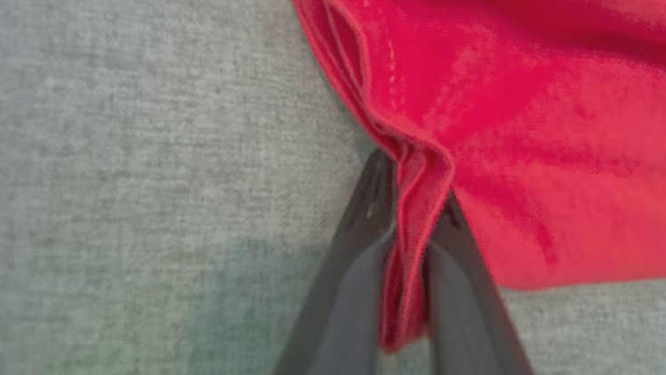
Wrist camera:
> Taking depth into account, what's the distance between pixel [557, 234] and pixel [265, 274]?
Around 6.1cm.
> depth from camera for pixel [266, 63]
Around 8.8cm.
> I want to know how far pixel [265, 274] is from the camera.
Around 8.5cm.
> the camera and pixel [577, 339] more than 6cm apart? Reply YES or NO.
YES.
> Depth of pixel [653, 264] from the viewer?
Around 9.3cm.
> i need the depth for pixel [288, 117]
Around 8.8cm.
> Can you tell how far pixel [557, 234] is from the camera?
Around 9.1cm.
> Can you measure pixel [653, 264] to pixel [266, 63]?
Around 9.6cm.
